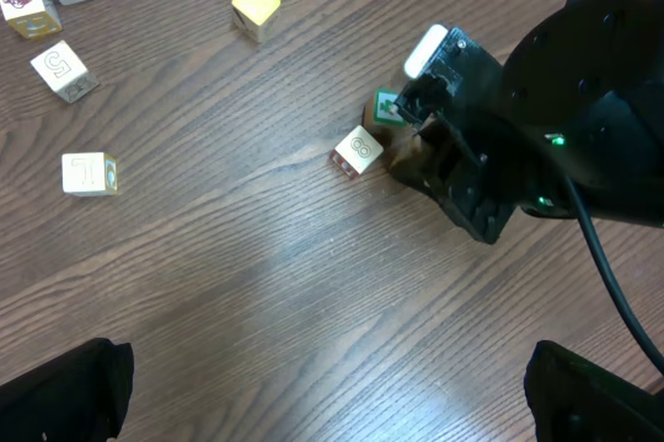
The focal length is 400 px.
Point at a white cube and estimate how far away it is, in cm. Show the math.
Location: (59, 66)
Edge pixels: (49, 86), (79, 60)
Size in pixels = √((79 - 49)² + (86 - 60)²) = 40 px
Physical size ≈ 3.0 cm
Depth = focal length · physical size / size in pixels = 400 · 3.0 / 40 = 30.0 cm
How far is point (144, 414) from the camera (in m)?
0.33
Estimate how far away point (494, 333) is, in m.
0.37
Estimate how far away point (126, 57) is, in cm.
33.9
